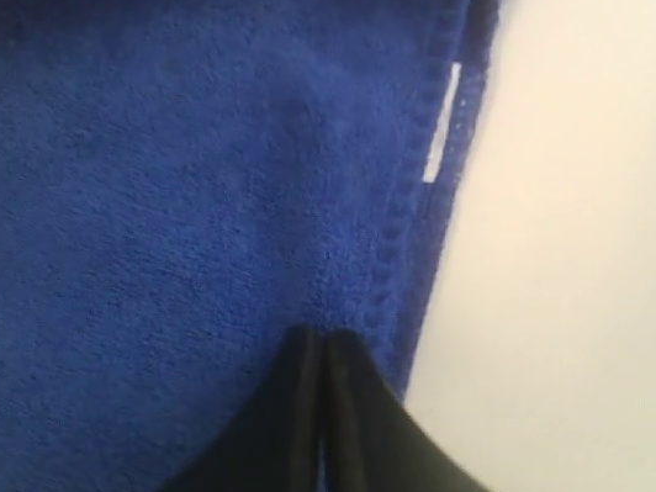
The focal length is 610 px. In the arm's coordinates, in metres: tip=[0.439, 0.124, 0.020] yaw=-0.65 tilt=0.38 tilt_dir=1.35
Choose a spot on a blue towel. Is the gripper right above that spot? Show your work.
Blue towel: pixel (180, 132)
Spot straight below the gripper: (322, 365)
Error right in the picture ≈ -0.033 m
Error up in the picture ≈ 0.048 m
Picture right, in the arm's axes = (cos(yaw), sin(yaw)) = (cos(-0.65), sin(-0.65)) = (0.796, -0.605)
Picture up, in the arm's axes = (-sin(yaw), cos(yaw)) = (0.605, 0.796)
Move = error right × picture right + error up × picture up = -0.033 × (0.796, -0.605) + 0.048 × (0.605, 0.796) = (0.003, 0.058) m
Target = tip + move = (0.439, 0.124) + (0.003, 0.058) = (0.442, 0.182) m
Length of the move = √(0.003² + 0.058²) = 0.058 m
Lined up (within 0.02 m)? 0.058 ≥ 0.02, so no
